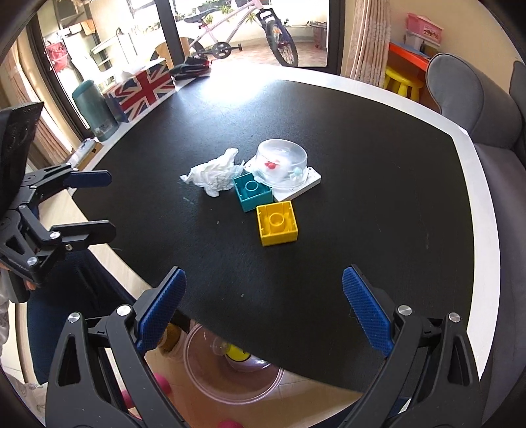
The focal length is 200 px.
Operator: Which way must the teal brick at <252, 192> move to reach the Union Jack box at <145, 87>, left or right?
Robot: left
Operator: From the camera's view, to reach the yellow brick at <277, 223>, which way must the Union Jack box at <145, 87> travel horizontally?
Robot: right
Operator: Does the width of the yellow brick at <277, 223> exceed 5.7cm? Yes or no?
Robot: no
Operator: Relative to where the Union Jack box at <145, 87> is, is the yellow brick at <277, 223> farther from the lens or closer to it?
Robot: closer
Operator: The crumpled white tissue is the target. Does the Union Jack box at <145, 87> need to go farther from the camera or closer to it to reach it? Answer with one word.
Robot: closer
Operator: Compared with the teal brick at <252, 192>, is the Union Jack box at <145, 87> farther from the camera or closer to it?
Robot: farther
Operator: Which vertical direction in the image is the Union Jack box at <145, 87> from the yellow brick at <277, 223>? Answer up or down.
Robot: up
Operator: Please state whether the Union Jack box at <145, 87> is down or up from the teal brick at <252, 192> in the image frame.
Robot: up
